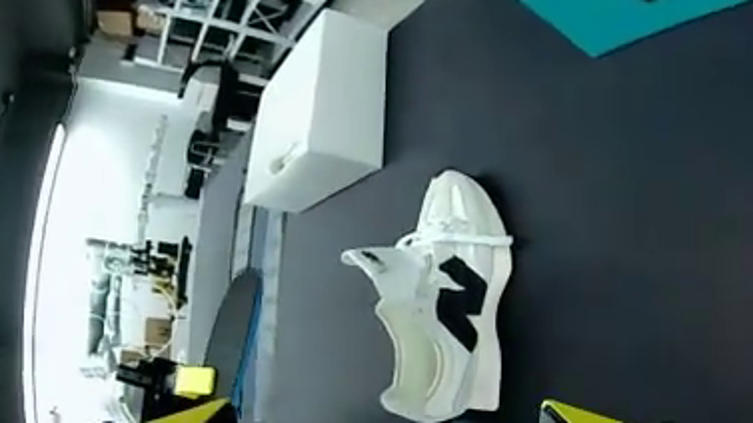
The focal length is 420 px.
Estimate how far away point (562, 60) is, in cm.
41.3
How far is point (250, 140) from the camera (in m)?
1.662
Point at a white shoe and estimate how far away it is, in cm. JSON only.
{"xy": [442, 278], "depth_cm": 43.0}
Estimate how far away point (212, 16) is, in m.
3.396
